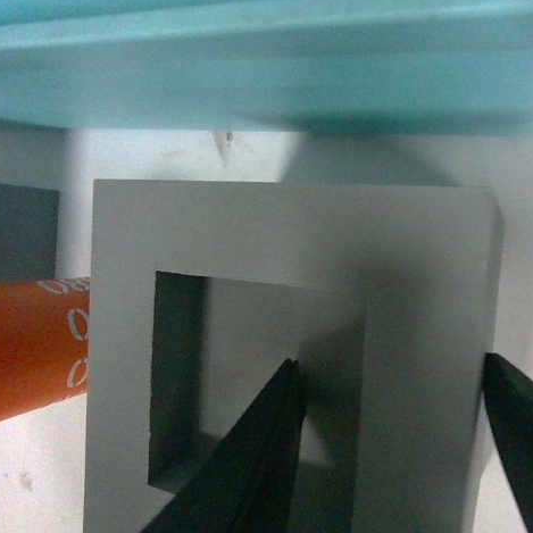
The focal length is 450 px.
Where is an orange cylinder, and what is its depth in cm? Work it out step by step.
Position in the image: (28, 325)
Edges: (30, 282), (30, 409)
Size in pixels = 409 - 282 = 127 px
Real size: about 4.3 cm
Distance = focal length * real size / size in pixels = 450 * 4.3 / 127 = 15.2 cm
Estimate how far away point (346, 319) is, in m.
0.10
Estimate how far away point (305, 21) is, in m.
0.07
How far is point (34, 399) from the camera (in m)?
0.15
